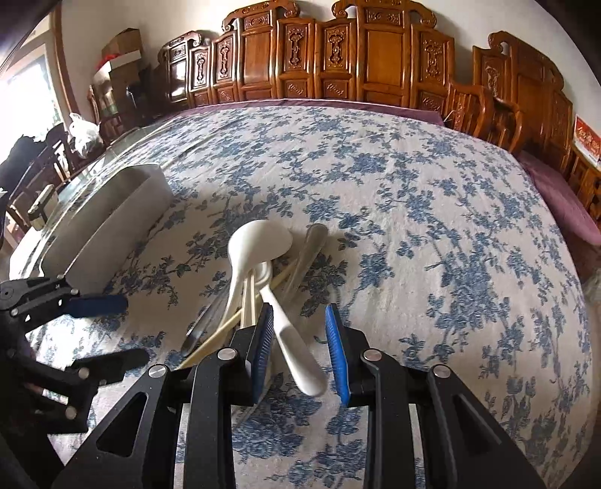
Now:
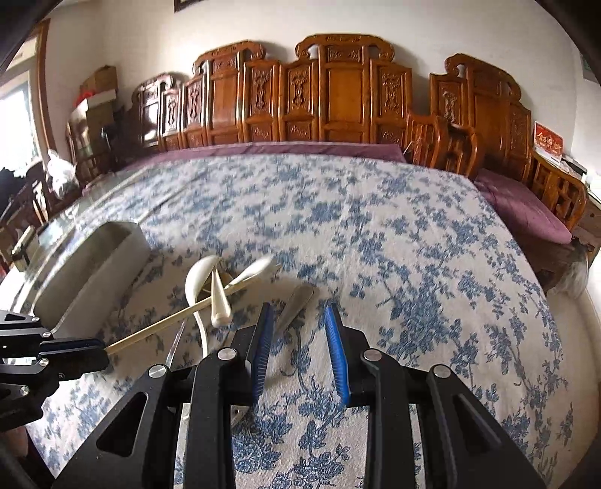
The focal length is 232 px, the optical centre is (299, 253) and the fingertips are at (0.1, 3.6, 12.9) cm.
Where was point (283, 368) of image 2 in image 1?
[317, 333]
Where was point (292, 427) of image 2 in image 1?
[321, 407]
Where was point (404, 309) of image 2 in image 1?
[455, 277]
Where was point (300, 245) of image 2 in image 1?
[341, 193]
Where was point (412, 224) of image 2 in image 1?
[460, 187]
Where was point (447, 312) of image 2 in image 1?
[497, 288]
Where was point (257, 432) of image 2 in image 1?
[279, 409]
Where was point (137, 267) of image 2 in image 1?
[156, 212]
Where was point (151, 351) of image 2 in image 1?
[164, 303]
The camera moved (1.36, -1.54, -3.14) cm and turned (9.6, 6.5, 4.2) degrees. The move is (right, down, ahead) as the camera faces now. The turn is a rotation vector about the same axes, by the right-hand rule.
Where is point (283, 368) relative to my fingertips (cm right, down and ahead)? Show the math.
Match in image 1: (317, 333)
Lens distortion: too large to triangulate
Depth by eye ≈ 17.3 cm
Right of the camera ≈ -1.3 cm
Down from the camera ≈ 9.4 cm
From the fingertips = (right, down, depth) - fingertips = (-1.3, 9.4, 17.3) - (0.1, 3.6, 12.9) = (-1.4, 5.8, 4.4) cm
If I closed now, would that point be between the fingertips? no
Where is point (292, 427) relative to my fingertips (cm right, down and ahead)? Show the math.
Match in image 1: (321, 407)
Lens distortion: too large to triangulate
Depth by eye ≈ 13.5 cm
Right of the camera ≈ -0.5 cm
Down from the camera ≈ 12.7 cm
From the fingertips = (right, down, depth) - fingertips = (-0.5, 12.7, 13.5) - (0.1, 3.6, 12.9) = (-0.6, 9.1, 0.6) cm
If I closed now, would that point be between the fingertips? no
